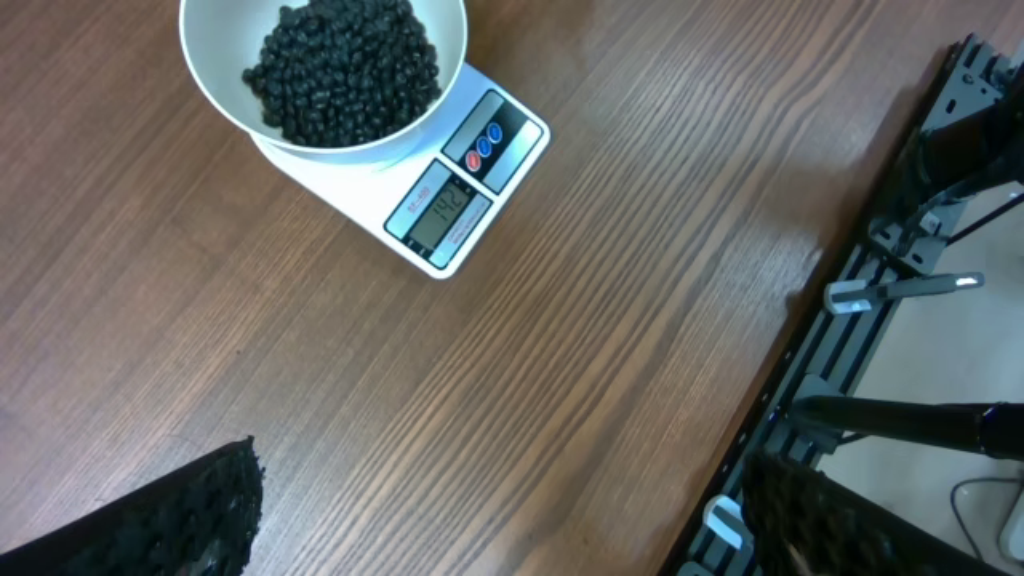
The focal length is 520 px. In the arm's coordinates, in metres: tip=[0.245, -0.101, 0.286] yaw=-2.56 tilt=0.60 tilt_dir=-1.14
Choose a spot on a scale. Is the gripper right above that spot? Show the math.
Scale: pixel (428, 200)
Going straight down, the gripper lands at: (468, 388)
Gap right in the image: about -0.034 m
Gap up in the image: about 0.139 m
Image right, in the arm's axes = (cos(yaw), sin(yaw)) = (cos(-2.56), sin(-2.56)) = (-0.836, -0.549)
Image up, in the arm's axes = (-sin(yaw), cos(yaw)) = (0.549, -0.836)
Move = gap right * image right + gap up * image up = -0.034 * (-0.836, -0.549) + 0.139 * (0.549, -0.836) = (0.105, -0.098) m
Goal = tip + move = (0.245, -0.101) + (0.105, -0.098) = (0.350, -0.199) m
Distance to move = sqrt(0.105^2 + (-0.098)^2) = 0.144 m
Lined up (within 0.02 m)? 0.144 >= 0.02, so no
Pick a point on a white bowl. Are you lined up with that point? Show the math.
White bowl: pixel (226, 24)
Going straight down, the gripper lands at: (468, 388)
Gap right in the image: about -0.162 m
Gap up in the image: about 0.232 m
Image right, in the arm's axes = (cos(yaw), sin(yaw)) = (cos(-2.56), sin(-2.56)) = (-0.836, -0.549)
Image up, in the arm's axes = (-sin(yaw), cos(yaw)) = (0.549, -0.836)
Move = gap right * image right + gap up * image up = -0.162 * (-0.836, -0.549) + 0.232 * (0.549, -0.836) = (0.263, -0.105) m
Goal = tip + move = (0.245, -0.101) + (0.263, -0.105) = (0.508, -0.206) m
Distance to move = sqrt(0.263^2 + (-0.105)^2) = 0.283 m
Lined up (within 0.02 m)? 0.283 >= 0.02, so no
